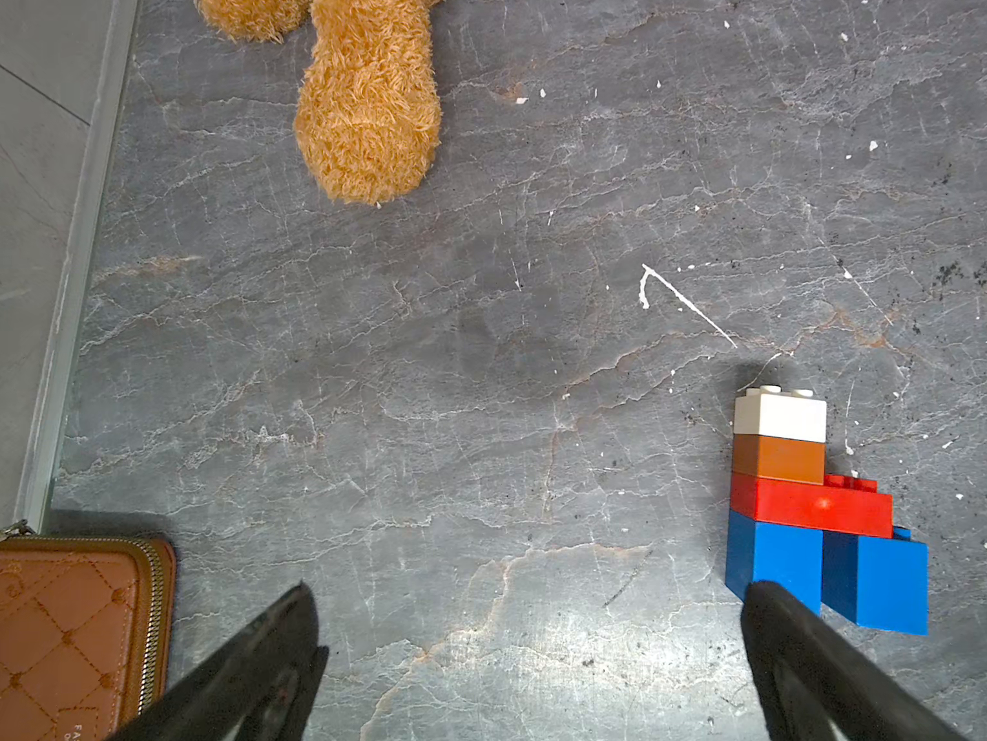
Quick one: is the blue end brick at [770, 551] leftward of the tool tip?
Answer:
no
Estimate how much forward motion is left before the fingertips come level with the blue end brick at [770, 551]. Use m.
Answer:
around 0.085 meters
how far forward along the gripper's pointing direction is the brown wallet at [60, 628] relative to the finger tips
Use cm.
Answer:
around 7.8 centimeters
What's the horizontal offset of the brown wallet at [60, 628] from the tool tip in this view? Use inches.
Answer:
left 9.4 inches
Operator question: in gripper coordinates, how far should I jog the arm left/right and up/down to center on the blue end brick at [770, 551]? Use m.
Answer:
right 0.112 meters, then down 0.076 meters
